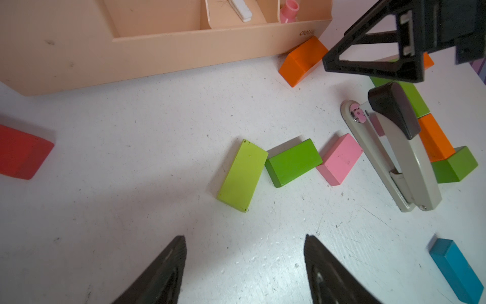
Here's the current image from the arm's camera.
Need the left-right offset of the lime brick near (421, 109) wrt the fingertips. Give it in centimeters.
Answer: 25.4 to the right
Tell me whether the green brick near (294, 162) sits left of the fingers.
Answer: no
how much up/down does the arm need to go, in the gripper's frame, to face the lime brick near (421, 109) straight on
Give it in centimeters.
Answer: 2.7 up
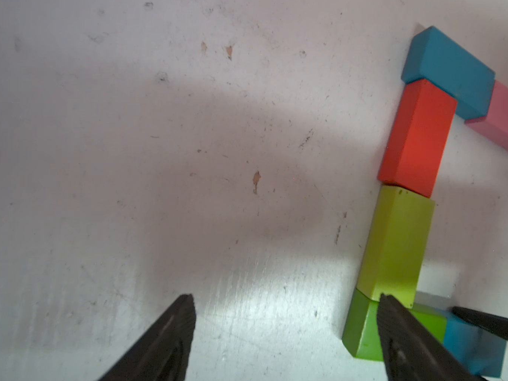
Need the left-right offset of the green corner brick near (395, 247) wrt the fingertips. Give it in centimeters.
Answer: 6.2 to the right
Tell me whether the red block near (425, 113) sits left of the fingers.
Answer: no
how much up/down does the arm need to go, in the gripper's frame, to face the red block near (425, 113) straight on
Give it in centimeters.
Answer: 4.9 up
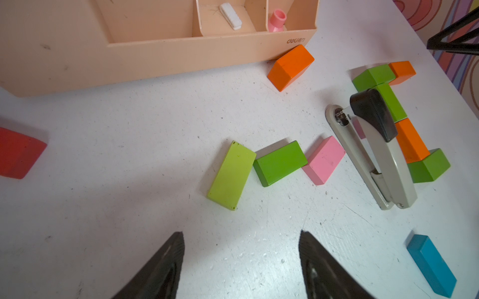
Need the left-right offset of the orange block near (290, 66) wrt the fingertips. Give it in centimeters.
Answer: 6.3 to the right
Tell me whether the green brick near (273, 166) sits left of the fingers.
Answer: no
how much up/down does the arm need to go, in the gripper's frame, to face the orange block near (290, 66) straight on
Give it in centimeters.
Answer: 7.7 up
